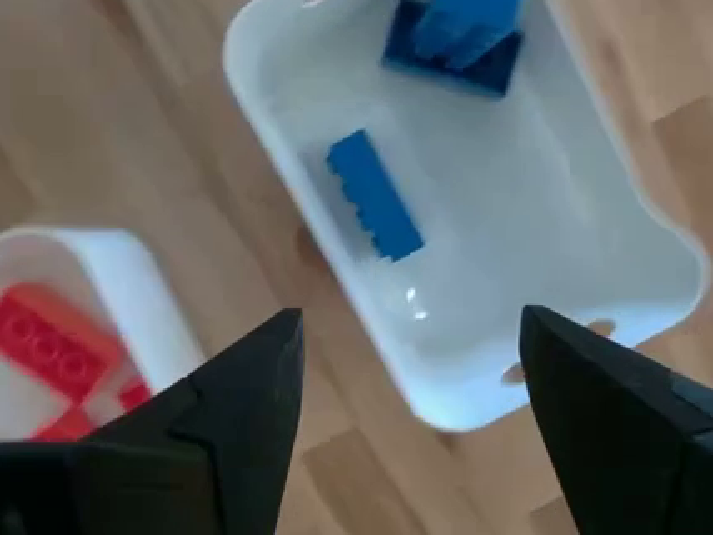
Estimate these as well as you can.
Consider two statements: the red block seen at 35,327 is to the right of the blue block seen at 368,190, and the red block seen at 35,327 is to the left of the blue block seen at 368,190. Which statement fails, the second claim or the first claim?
the first claim
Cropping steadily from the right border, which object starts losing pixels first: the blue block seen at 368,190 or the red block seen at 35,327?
the blue block
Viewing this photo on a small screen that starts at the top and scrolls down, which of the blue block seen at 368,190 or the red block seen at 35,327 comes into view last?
the red block
